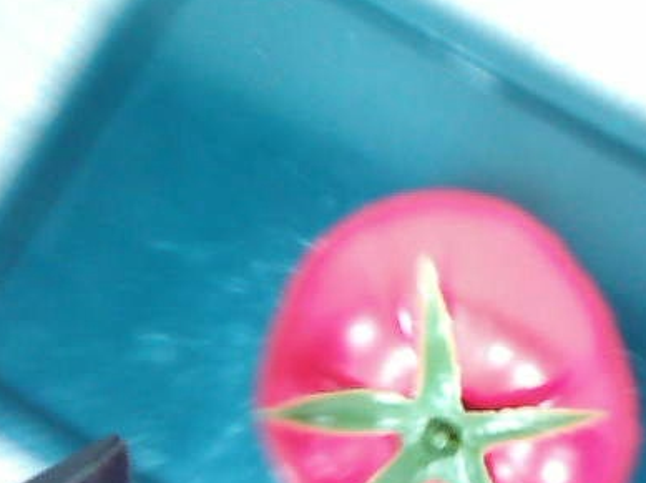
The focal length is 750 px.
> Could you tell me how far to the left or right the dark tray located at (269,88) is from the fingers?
Left 3.7 centimeters
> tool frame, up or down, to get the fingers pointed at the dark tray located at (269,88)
Up
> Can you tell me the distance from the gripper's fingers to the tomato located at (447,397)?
1.3 centimeters
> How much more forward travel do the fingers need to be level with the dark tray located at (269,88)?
10.5 centimeters
